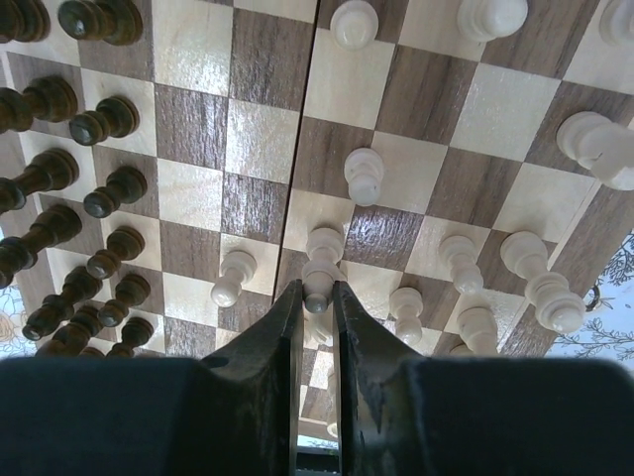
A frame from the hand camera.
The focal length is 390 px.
* **the surface at [456, 275] → the surface at [565, 456] length:** 5.2 in
* **Euclidean the surface at [544, 109]–the surface at [237, 311]:** 6.5 in
* **closer to camera (the surface at [61, 217] vs the surface at [371, 151]):** the surface at [371, 151]
* **the surface at [544, 109] z-depth:** 5.5 in
* **camera distance the surface at [237, 311] minus the surface at [565, 456]:** 7.0 in
* **range to the surface at [456, 275]:** 6.1 in
